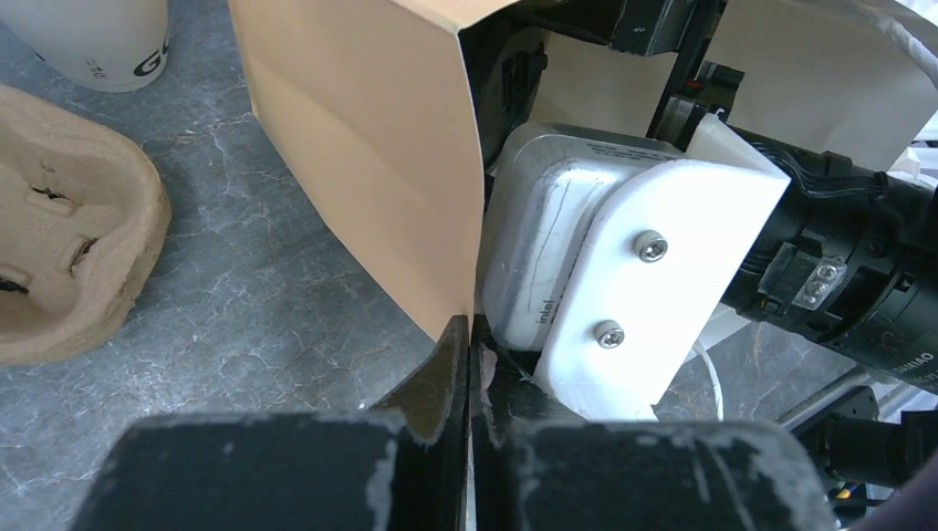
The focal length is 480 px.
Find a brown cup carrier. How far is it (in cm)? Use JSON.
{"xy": [83, 193], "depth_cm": 22.6}
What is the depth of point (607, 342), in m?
0.091
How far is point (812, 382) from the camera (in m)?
0.524
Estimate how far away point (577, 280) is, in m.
0.085
